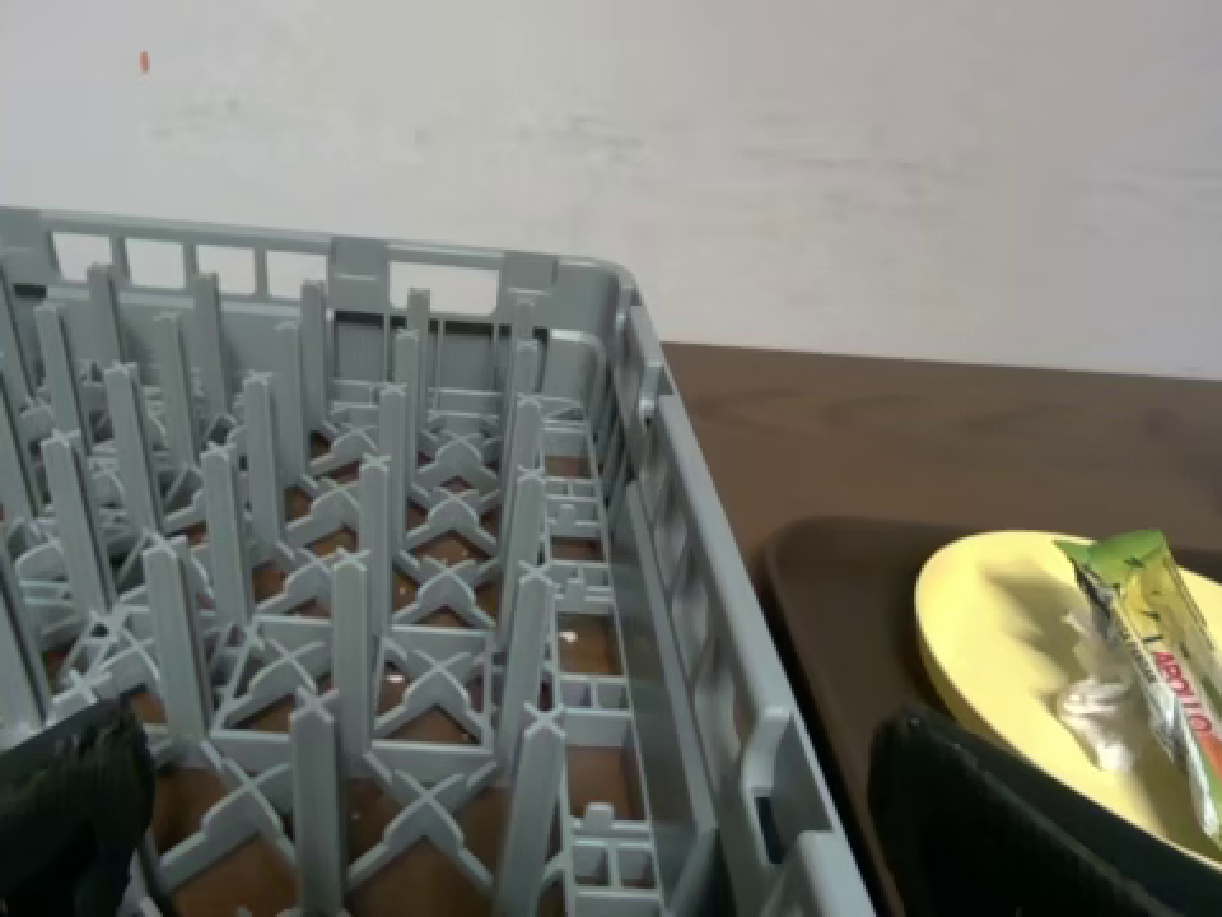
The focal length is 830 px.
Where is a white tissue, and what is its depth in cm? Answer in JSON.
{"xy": [1098, 701], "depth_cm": 31.6}
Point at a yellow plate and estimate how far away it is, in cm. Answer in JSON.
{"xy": [996, 594], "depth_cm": 37.6}
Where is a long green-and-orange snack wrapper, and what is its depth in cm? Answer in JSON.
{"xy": [1213, 734], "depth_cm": 28.5}
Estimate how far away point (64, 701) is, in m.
0.275
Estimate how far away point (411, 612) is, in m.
0.328
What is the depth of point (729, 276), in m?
0.606
